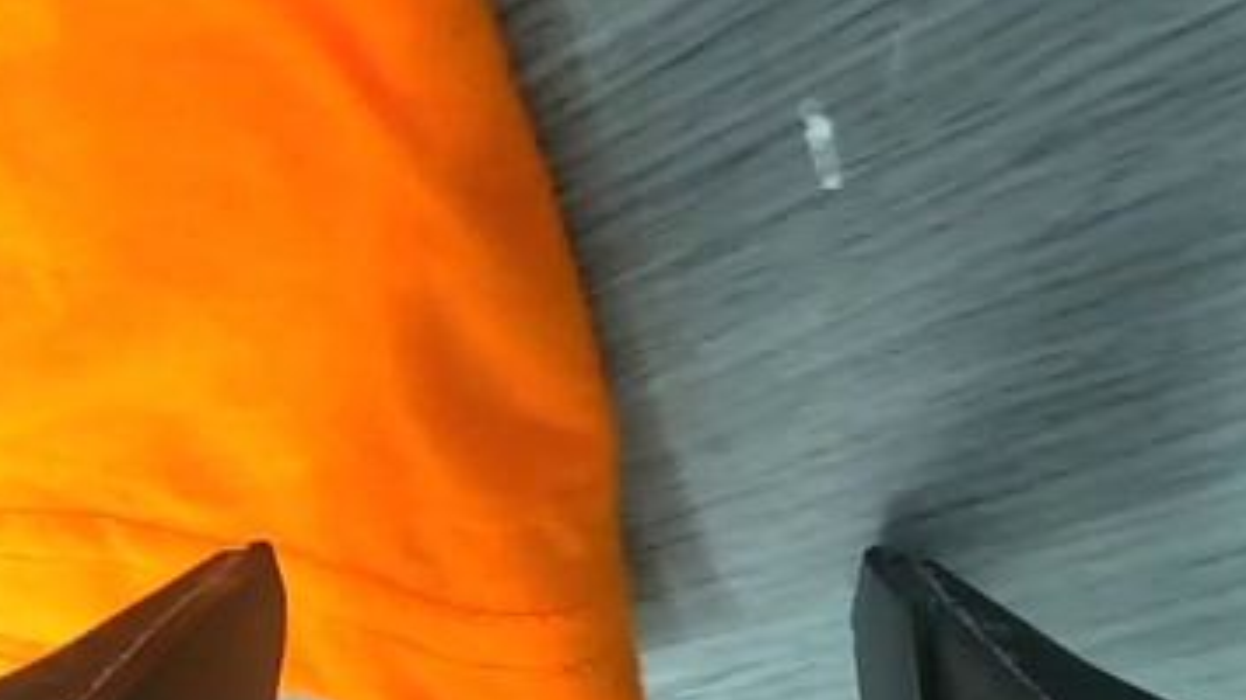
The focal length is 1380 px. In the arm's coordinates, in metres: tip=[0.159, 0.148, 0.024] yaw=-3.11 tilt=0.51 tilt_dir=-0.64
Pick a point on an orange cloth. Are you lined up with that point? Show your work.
Orange cloth: pixel (12, 197)
Where the gripper would land: (571, 597)
Error right in the image ~ -0.070 m
Error up in the image ~ 0.034 m
Image right, in the arm's axes = (cos(yaw), sin(yaw)) = (cos(-3.11), sin(-3.11)) = (-1.000, -0.032)
Image up, in the arm's axes = (-sin(yaw), cos(yaw)) = (0.032, -1.000)
Move = error right * image right + error up * image up = -0.070 * (-1.000, -0.032) + 0.034 * (0.032, -1.000) = (0.071, -0.032) m
Target = tip + move = (0.159, 0.148) + (0.071, -0.032) = (0.230, 0.116) m
Length of the move = sqrt(0.071**2 + (-0.032)**2) = 0.078 m
Lined up (within 0.02 m)? 0.078 >= 0.02, so no
